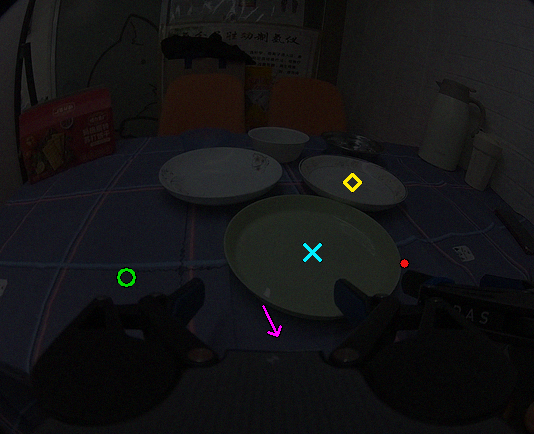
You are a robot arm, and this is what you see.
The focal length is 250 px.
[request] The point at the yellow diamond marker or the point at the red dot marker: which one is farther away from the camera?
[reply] the point at the yellow diamond marker
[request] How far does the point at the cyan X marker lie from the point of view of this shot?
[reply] 25.8 cm
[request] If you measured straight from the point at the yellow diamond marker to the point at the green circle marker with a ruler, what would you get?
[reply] 36.3 cm
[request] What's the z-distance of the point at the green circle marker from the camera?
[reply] 20.0 cm
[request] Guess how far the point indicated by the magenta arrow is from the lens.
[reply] 17.6 cm
